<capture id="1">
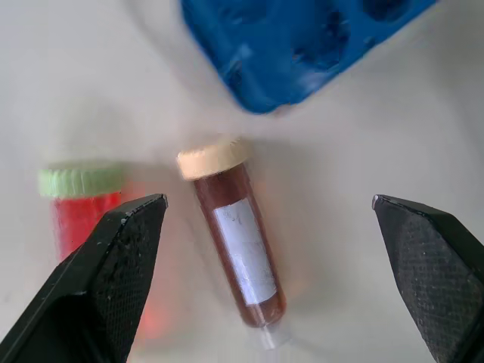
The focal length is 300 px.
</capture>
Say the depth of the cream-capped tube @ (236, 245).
Around 161 millimeters.
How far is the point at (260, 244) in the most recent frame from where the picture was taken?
Somewhere near 168 millimeters.
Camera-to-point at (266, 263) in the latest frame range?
About 171 millimeters from the camera.
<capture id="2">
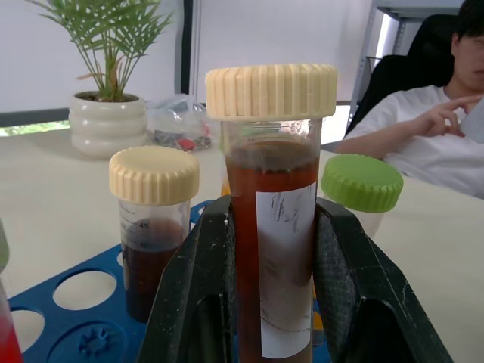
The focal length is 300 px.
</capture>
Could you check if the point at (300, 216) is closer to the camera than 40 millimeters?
no
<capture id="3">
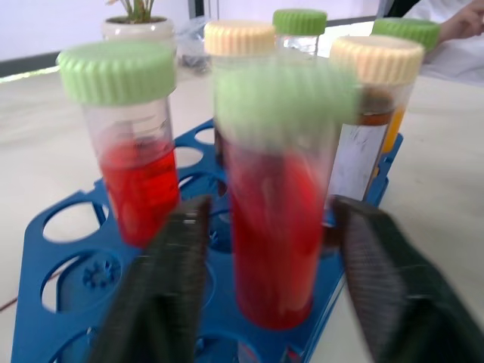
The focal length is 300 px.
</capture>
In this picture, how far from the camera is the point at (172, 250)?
Looks like 69 millimeters.
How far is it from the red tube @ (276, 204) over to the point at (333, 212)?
I get 29 millimeters.
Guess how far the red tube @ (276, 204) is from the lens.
Maybe 74 millimeters.
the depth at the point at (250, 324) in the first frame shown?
178 millimeters from the camera.
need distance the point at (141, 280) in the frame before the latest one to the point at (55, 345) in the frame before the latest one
Roughly 46 millimeters in a straight line.
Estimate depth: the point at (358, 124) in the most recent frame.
I'd estimate 121 millimeters.
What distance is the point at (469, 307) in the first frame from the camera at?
Looks like 60 millimeters.
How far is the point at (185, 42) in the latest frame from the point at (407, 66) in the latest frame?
My estimate is 515 millimeters.
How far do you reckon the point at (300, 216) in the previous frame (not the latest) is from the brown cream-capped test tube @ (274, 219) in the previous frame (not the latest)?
Close to 7 millimeters.
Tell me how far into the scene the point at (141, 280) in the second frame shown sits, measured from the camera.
127 millimeters, roughly.
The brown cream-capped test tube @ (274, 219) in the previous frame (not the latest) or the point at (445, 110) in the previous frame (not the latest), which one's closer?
The brown cream-capped test tube @ (274, 219) in the previous frame (not the latest) is closest.
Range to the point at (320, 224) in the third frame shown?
Its depth is about 85 millimeters.
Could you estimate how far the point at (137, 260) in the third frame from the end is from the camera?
I'd say 76 millimeters.
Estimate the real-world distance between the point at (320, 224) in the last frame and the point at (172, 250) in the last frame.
Looks like 42 millimeters.
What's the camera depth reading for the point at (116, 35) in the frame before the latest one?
The depth is 363 millimeters.
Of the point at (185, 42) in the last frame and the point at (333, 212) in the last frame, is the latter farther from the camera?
no
